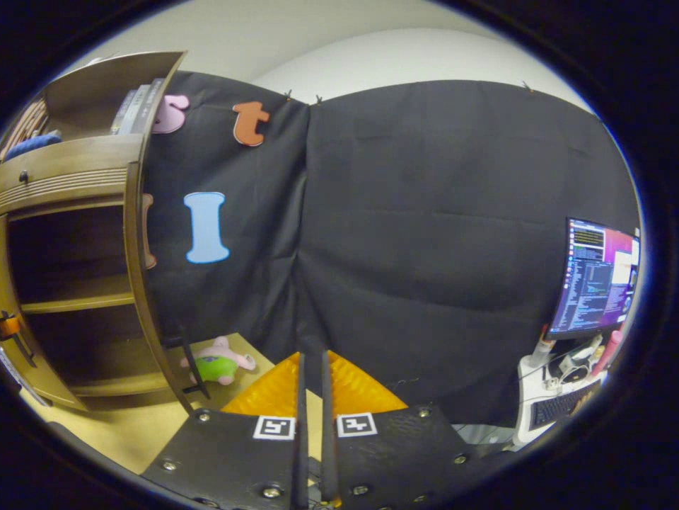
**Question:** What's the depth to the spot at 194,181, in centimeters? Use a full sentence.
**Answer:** The camera is separated from the spot at 194,181 by 72.5 cm.

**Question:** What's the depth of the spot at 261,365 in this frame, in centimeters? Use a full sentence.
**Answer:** The distance from the camera to the spot at 261,365 is 66.2 cm.

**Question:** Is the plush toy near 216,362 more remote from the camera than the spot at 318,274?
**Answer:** no

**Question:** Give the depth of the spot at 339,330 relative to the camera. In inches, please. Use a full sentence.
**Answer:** The spot at 339,330 appears at a camera distance of 39.5 in.

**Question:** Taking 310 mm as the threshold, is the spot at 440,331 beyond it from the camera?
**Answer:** yes

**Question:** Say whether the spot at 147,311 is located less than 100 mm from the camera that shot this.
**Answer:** no

